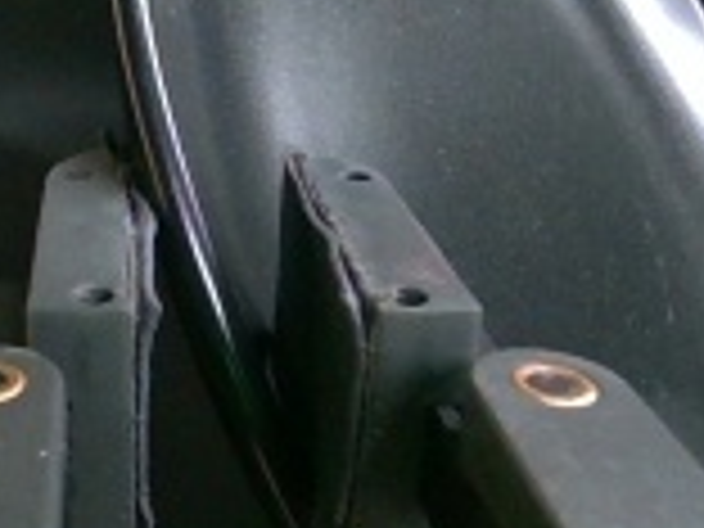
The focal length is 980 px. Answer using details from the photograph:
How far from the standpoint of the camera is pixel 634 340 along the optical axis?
0.23m

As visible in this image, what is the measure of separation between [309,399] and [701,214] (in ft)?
0.60

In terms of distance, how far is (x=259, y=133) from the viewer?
151 millimetres

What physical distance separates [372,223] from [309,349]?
0.042ft

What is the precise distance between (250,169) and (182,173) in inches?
1.87

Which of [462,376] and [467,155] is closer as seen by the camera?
[462,376]

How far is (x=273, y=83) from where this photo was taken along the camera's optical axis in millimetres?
162

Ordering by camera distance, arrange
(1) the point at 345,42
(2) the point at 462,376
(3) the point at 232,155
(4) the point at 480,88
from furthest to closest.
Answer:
(4) the point at 480,88
(1) the point at 345,42
(3) the point at 232,155
(2) the point at 462,376

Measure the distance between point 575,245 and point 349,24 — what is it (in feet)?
0.23

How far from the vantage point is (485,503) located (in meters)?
0.07

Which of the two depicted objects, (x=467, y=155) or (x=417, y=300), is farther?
(x=467, y=155)

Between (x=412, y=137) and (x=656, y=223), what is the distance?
77 millimetres

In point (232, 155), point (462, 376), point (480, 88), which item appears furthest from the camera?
point (480, 88)

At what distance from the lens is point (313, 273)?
0.09m

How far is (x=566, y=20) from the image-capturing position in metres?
0.24

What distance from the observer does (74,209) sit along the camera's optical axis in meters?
0.09

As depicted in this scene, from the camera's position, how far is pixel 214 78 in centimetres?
13.9

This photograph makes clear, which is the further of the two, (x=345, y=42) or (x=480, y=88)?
(x=480, y=88)

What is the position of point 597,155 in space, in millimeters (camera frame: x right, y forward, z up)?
(53, 236, 25)

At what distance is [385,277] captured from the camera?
8.1 centimetres

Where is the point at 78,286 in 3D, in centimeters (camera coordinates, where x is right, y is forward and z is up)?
(-2.2, 7.7, -0.2)

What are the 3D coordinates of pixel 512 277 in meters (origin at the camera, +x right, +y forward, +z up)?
(0.030, 0.204, -0.002)

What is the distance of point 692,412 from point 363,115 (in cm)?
9.9
